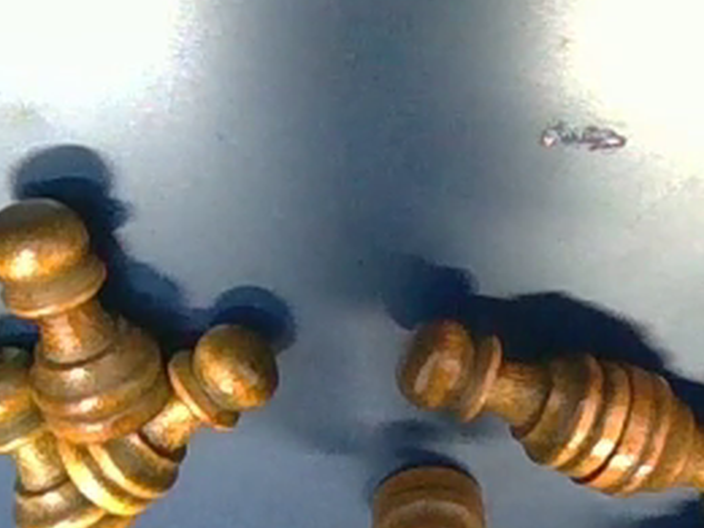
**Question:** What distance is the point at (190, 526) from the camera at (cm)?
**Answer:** 17.0 centimeters from the camera.

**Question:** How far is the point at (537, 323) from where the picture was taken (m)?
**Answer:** I'd estimate 0.148 meters.

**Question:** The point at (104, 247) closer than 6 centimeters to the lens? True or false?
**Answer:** False.

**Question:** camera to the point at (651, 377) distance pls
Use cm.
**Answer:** Close to 14.4 centimeters.

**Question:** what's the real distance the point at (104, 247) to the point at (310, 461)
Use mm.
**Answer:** Somewhere around 42 millimeters.

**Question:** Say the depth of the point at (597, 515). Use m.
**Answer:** About 0.168 meters.

